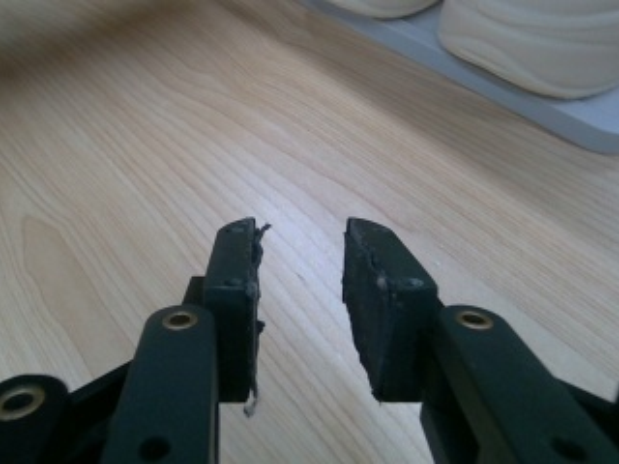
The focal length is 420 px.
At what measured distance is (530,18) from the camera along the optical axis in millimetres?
165

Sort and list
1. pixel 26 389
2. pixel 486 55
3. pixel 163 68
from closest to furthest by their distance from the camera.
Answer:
1. pixel 26 389
2. pixel 486 55
3. pixel 163 68

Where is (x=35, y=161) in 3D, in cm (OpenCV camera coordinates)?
(-15.8, -4.1, 22.6)

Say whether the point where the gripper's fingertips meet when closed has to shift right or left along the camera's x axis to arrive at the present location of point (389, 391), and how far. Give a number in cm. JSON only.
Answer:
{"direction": "right", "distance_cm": 1.8}

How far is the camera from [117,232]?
197mm

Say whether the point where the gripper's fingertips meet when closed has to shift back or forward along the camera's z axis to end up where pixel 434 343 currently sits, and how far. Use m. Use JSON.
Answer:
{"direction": "back", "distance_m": 0.037}

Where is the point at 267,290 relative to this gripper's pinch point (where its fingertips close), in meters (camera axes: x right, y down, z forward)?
(-0.015, 0.016, 0.062)

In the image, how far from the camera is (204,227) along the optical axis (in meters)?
0.193

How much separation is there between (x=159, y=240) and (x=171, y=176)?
37 mm

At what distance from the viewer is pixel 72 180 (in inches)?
8.51

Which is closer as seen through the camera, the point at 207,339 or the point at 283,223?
the point at 207,339

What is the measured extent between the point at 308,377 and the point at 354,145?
0.364 feet

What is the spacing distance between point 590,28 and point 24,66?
1.055 ft

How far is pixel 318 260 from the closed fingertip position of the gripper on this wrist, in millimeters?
67

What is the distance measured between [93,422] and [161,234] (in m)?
0.139

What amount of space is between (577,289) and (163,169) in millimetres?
189

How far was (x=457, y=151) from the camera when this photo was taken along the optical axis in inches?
7.84

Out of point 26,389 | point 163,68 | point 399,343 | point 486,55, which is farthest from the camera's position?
point 163,68

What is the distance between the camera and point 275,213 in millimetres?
193

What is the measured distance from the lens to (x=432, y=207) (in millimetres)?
186

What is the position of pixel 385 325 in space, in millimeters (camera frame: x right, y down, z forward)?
(14, 17, 79)

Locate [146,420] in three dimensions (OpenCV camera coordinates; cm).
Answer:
(-2.1, 2.4, 5.2)

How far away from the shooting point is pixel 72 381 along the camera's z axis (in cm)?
16.3

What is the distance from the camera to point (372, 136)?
0.684ft

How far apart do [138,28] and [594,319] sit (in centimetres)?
30.1

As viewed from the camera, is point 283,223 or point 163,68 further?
point 163,68
